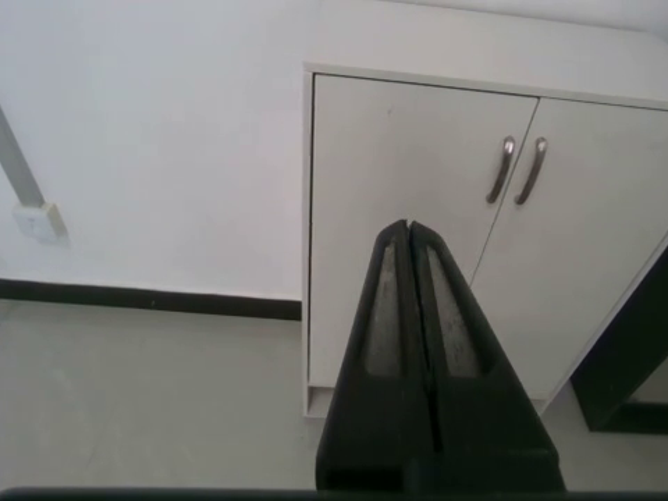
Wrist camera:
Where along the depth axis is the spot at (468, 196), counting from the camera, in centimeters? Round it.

58 cm

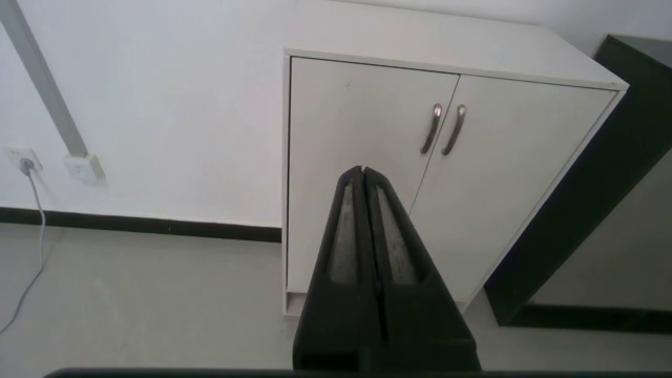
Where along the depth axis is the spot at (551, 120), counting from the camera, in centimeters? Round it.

56 cm

